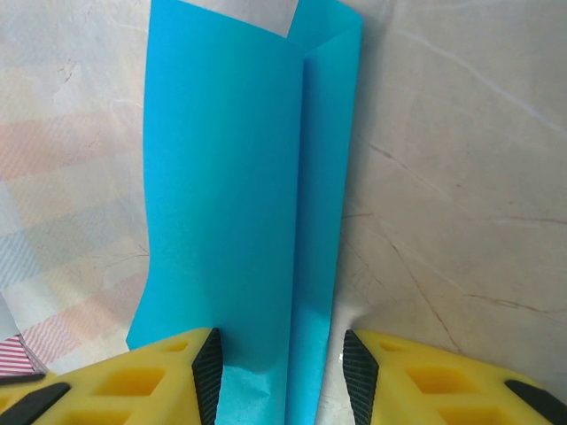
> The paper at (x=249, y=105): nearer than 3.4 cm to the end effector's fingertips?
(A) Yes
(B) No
(B) No
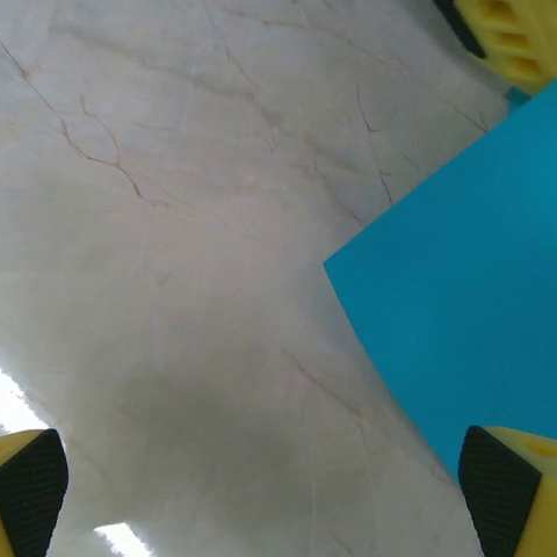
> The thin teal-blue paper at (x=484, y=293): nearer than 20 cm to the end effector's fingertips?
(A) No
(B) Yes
(B) Yes
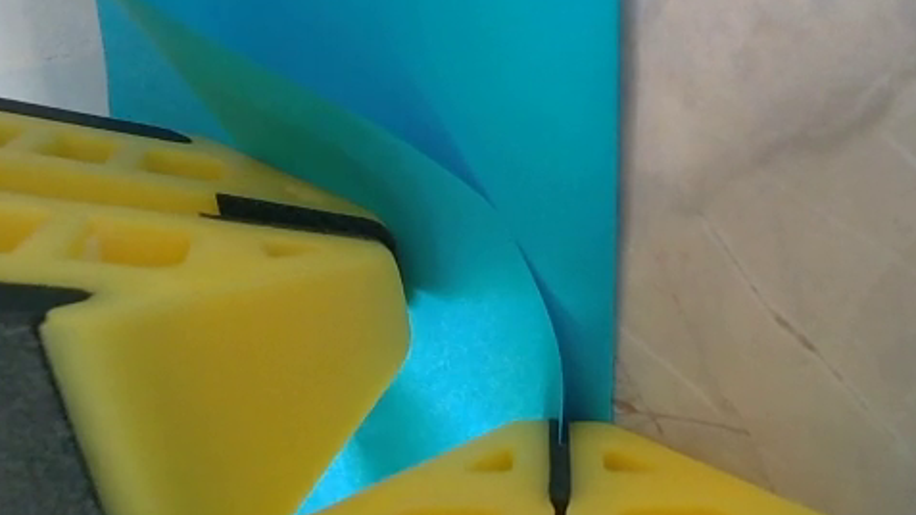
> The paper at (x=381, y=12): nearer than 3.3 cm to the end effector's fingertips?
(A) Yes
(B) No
(B) No
